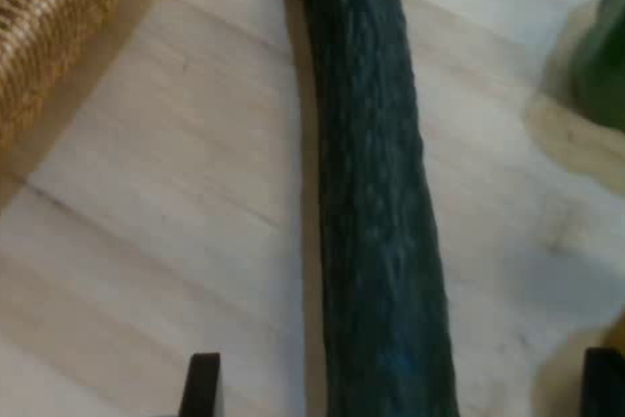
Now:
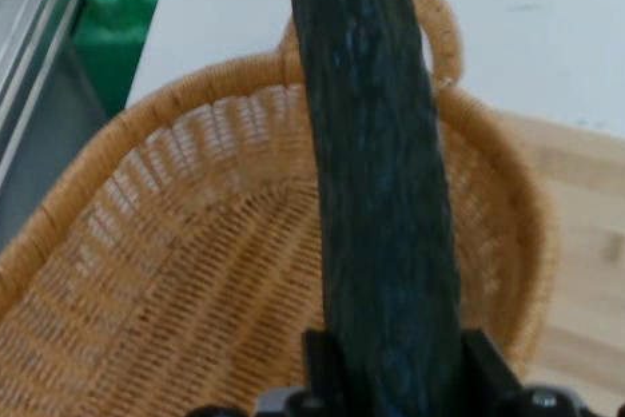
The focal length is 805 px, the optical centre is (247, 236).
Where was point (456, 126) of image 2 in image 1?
out of view
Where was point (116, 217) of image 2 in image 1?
out of view
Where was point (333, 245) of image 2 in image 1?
moved
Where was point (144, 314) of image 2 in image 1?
out of view
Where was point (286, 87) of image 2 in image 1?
out of view
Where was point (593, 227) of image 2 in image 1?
out of view
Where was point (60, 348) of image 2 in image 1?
out of view
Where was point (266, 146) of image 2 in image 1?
out of view
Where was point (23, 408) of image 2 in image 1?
out of view
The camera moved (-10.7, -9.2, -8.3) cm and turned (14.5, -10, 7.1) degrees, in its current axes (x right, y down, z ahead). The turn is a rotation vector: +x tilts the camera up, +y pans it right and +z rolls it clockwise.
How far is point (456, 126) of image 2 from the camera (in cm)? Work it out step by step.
Same point in image 1: out of view, so can't triangulate
Estimated depth ≈ 44.0 cm
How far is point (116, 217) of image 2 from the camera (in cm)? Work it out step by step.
Same point in image 1: out of view, so can't triangulate
Estimated depth ≈ 48.4 cm
